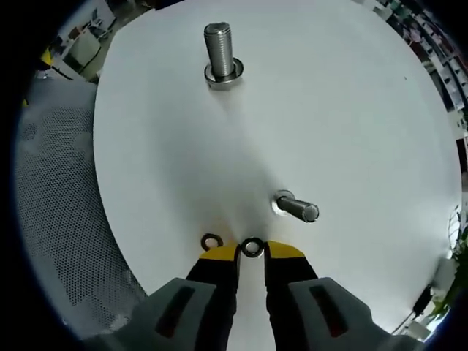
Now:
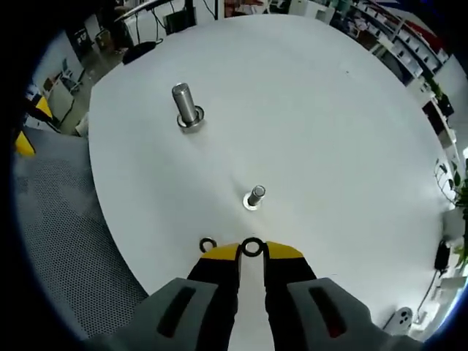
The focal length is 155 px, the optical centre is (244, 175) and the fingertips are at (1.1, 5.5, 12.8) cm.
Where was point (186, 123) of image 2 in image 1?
[217, 77]
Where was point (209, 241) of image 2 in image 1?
[213, 238]
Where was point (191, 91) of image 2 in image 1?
[232, 37]
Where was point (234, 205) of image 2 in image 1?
[255, 200]
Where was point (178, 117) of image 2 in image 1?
[207, 67]
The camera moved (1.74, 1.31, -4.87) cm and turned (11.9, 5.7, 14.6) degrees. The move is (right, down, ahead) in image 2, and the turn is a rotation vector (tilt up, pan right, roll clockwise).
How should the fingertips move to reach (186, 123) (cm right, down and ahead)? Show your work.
Match in image 1: (217, 77)
Lens distortion: too large to triangulate
Depth ≈ 17.9 cm
Right of the camera ≈ -7.4 cm
Down from the camera ≈ -6.6 cm
Offset = (right, down, depth) - fingertips = (-7.4, -6.6, 17.9) - (1.1, 5.5, 12.8) = (-8.5, -12.1, 5.1) cm
Is that point where the fingertips would close? no
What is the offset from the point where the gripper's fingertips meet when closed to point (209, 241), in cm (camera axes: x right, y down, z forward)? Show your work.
Match in image 1: (213, 238)
Lens distortion: small
Without the rotation = (213, 238) rotated by (-11.9, -5.7, -14.6) degrees = (216, 290)
Parallax in y = 290 - 241 = 49 px
Pixels from centre = 290 - 175 = 115 px
Depth = (focal length × move down - pixels from centre × move ahead) / parallax = (155 × 1.31 - 115 × (-4.87)) / 49 = (203.05 - (-560.05)) / 49 = 763.1 / 49 = 15.6 cm
Right of the camera ≈ -3.9 cm
Down from the camera ≈ 7.3 cm
Offset = (right, down, depth) - fingertips = (-3.9, 7.3, 15.6) - (1.1, 5.5, 12.8) = (-5.0, 1.8, 2.8) cm
Is that point where the fingertips would close? no
